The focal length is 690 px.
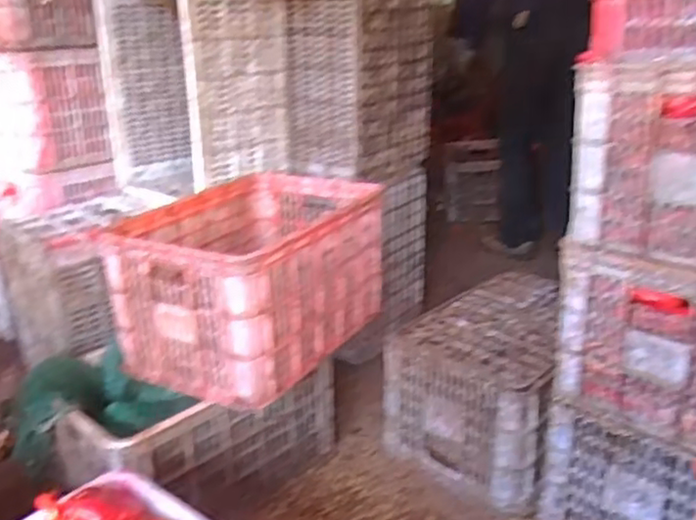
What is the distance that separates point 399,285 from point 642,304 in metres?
0.976

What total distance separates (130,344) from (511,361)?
730 millimetres

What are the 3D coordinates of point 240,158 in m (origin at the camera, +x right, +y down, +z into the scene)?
(-0.262, -0.247, 1.686)

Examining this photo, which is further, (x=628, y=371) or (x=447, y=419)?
(x=447, y=419)

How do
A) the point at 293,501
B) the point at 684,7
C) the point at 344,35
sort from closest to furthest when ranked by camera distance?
the point at 684,7 → the point at 293,501 → the point at 344,35

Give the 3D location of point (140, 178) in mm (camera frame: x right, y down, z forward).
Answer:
(-540, -213, 1796)

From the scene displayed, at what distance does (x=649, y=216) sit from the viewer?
40.68 inches

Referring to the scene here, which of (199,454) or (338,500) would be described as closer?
(199,454)

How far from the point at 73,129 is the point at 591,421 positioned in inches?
55.85

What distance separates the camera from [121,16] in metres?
1.697

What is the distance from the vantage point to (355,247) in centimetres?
140.6

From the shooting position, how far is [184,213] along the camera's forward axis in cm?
144.6

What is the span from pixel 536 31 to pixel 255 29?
3.933ft

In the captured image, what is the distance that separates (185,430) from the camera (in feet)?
4.019

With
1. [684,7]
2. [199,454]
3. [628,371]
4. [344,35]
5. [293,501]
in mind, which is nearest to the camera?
[684,7]

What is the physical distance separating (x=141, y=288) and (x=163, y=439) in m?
0.266

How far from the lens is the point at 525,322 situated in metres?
1.518

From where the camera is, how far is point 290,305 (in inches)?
48.06

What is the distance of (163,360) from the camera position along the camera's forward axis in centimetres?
127.2

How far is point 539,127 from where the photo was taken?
255.3cm

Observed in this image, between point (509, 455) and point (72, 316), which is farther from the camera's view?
point (72, 316)

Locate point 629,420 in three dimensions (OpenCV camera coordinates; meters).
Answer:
(0.462, 0.264, 1.150)

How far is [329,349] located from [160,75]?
897 mm
